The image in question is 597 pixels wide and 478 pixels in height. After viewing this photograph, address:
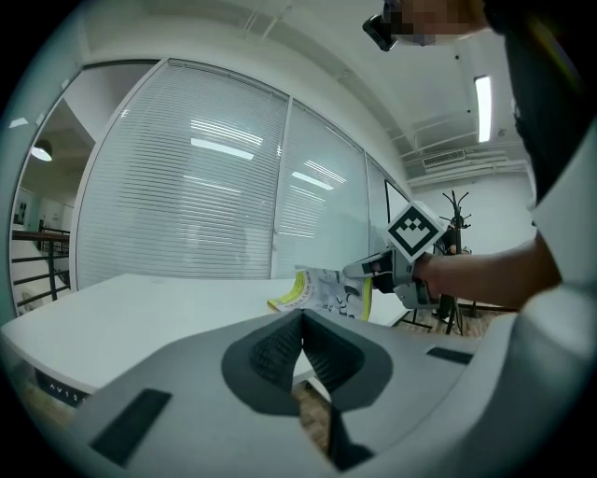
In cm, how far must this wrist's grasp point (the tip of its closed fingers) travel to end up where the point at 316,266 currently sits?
90.4

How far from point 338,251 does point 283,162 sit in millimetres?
793

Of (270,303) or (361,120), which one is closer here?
(270,303)

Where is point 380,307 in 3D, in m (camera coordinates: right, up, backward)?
(0.266, -0.225, -0.396)

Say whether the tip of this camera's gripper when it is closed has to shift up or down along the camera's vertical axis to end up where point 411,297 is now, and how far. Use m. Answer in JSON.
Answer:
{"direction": "down", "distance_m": 0.044}

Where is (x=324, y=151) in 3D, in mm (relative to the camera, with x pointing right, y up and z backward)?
(225, 768, -1114)

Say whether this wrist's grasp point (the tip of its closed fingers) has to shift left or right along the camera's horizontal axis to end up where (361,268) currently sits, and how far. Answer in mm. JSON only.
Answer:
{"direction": "right", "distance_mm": 110}

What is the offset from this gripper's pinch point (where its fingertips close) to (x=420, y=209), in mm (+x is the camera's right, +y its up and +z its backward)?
(170, 96, -56)

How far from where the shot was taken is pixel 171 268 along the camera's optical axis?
50.9 cm

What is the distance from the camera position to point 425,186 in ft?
8.375

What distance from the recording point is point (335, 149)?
47.56 inches

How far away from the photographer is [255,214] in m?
0.762

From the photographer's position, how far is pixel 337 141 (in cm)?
124.0

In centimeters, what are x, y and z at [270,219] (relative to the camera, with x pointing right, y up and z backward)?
(-16.8, 11.1, -81.2)

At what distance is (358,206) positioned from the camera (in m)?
1.348

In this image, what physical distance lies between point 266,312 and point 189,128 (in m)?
0.988

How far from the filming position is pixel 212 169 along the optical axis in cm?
63.4

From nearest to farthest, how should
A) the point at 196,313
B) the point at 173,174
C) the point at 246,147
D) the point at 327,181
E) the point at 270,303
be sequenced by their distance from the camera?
the point at 196,313, the point at 270,303, the point at 173,174, the point at 246,147, the point at 327,181

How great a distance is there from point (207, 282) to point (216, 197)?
1.378ft

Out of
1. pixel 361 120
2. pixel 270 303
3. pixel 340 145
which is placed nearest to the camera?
pixel 270 303

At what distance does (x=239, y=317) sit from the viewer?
29.2cm

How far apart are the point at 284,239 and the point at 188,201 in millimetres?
566

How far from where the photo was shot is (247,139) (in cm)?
74.4

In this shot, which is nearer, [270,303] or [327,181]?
[270,303]

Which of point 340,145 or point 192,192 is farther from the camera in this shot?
point 340,145

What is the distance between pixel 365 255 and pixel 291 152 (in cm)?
117.3

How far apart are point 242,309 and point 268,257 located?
0.460 m
